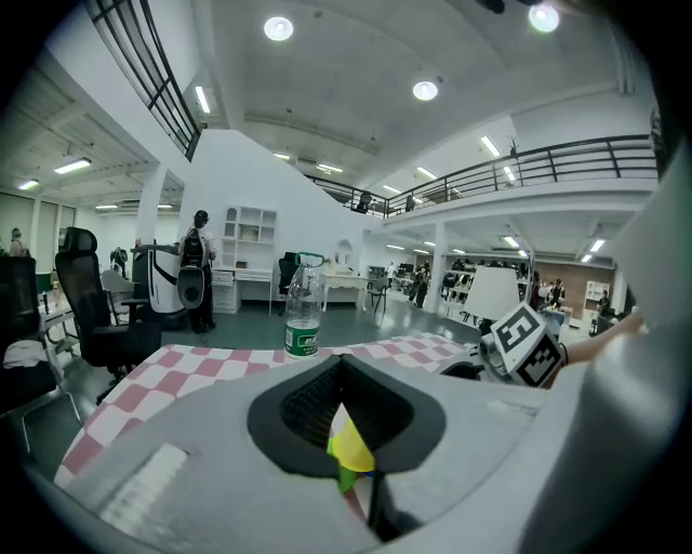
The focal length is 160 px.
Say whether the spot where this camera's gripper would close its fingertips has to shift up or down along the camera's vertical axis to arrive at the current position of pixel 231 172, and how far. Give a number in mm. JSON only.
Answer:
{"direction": "up", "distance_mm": 2022}

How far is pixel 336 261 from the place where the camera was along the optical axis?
366.0cm

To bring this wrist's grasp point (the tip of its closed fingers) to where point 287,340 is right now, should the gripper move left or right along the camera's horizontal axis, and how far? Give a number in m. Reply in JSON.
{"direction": "left", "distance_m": 0.135}

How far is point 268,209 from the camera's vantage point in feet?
9.27

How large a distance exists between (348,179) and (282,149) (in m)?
3.53

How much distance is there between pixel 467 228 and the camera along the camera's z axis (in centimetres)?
371.4

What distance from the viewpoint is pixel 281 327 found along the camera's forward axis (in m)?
2.31

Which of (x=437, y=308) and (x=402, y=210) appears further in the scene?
(x=402, y=210)

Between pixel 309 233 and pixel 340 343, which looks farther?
pixel 309 233

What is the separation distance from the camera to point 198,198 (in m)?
2.36

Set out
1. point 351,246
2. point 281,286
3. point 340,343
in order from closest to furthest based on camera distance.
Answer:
point 340,343 < point 281,286 < point 351,246

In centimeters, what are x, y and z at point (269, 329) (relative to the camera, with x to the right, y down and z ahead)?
(-100.8, 79.6, 217.2)

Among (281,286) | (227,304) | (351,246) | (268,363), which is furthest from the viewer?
(351,246)

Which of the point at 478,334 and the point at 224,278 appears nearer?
the point at 224,278

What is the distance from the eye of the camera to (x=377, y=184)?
731.1 centimetres

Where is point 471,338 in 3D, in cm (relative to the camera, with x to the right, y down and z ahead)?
(246.0, 120.5, 247.0)

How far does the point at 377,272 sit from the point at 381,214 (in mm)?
2425

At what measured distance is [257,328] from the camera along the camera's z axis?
2146 mm

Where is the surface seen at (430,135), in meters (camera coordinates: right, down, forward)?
(2.663, -4.073, 3.609)

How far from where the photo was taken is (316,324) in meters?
0.38

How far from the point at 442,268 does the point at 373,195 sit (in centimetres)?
361.7

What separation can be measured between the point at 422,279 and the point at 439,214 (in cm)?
202.9

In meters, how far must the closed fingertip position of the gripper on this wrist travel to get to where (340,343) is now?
2.18

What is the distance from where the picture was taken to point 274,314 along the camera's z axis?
2.77 metres

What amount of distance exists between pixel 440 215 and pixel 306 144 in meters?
5.97

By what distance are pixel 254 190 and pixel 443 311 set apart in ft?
17.80

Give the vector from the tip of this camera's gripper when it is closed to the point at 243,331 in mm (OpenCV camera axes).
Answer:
(-1313, 730, 1856)
